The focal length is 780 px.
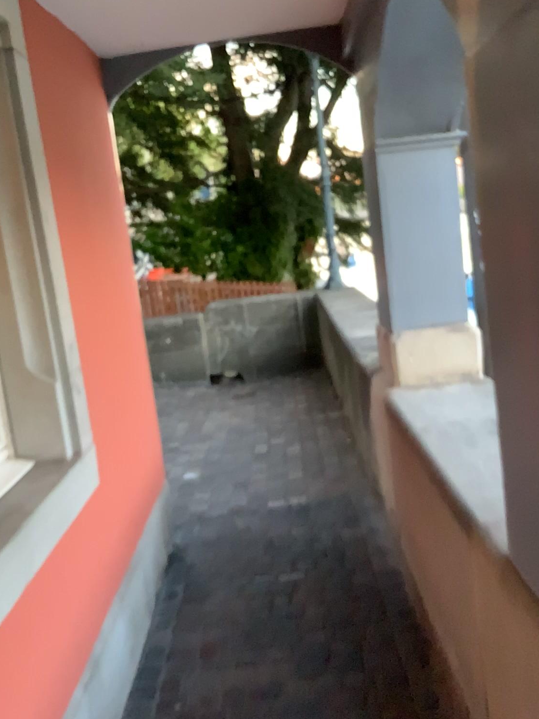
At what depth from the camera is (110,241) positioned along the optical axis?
9.14 feet

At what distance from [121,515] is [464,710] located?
54.8 inches

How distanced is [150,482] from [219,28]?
1905mm

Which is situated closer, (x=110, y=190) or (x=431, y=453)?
(x=431, y=453)

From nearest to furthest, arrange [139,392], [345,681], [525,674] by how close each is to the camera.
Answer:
[525,674] < [345,681] < [139,392]

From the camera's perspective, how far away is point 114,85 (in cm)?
316

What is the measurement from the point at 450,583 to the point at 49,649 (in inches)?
39.8

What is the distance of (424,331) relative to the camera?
3090 mm

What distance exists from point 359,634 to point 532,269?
1.85 metres

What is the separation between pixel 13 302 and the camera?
221cm

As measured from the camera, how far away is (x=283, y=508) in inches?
155

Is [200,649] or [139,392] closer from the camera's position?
[200,649]

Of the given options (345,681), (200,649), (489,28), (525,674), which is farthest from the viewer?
(200,649)

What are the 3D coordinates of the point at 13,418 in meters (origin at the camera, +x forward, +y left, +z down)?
(2.23, 0.74, 0.17)

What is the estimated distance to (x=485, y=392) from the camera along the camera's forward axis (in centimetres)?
299

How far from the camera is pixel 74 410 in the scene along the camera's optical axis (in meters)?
2.41

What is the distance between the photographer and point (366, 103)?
2.83 metres

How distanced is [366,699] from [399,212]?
1724mm

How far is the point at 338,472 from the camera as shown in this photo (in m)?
4.44

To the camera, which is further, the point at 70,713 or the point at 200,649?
the point at 200,649

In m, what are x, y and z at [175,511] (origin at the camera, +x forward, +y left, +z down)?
(4.04, 0.49, 0.79)

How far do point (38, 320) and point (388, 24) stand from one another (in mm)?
1390

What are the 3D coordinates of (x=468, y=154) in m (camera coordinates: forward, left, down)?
(1.43, -0.36, -0.38)
